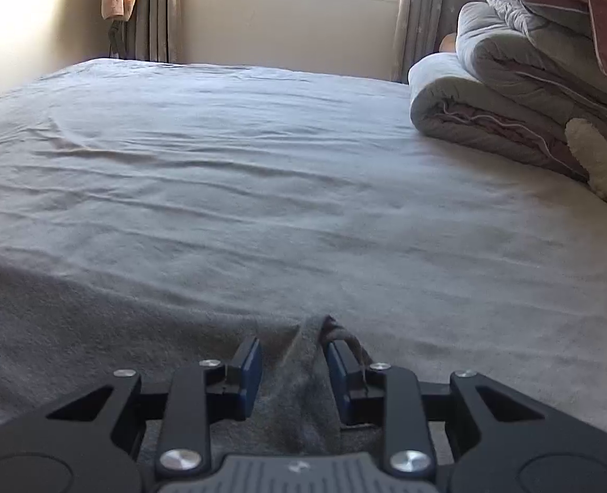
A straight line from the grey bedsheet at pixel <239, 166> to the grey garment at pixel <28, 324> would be 0.318 metres long.
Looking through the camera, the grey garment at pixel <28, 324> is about 0.193 metres away.
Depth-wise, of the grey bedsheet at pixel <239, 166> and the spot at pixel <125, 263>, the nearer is the spot at pixel <125, 263>.
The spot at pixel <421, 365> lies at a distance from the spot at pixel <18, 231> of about 0.362 metres.
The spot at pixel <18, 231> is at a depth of 0.301 metres.
